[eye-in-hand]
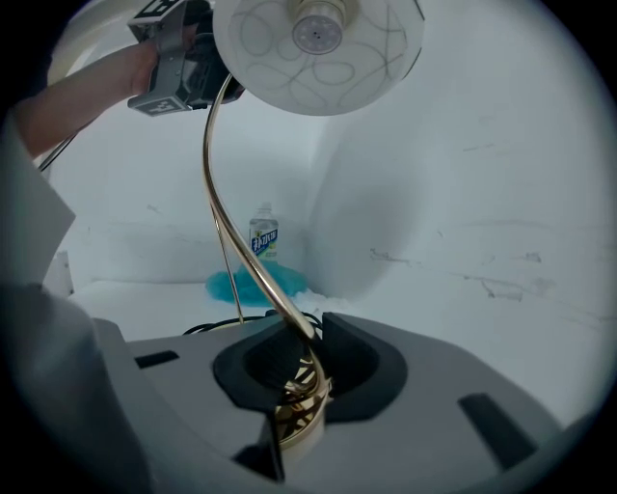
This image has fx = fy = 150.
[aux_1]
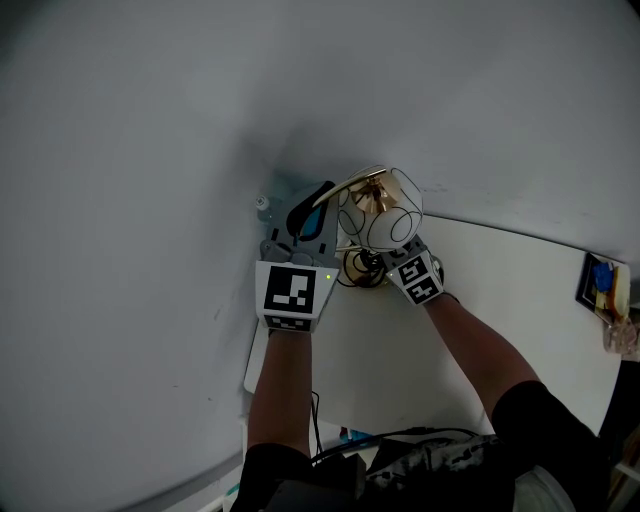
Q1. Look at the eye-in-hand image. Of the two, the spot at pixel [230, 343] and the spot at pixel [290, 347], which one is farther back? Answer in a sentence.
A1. My answer is the spot at pixel [290, 347].

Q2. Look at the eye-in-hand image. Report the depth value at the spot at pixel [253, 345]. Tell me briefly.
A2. 6.1 centimetres or so.

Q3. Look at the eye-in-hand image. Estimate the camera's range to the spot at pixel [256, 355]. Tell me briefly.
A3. 5.9 centimetres, roughly.

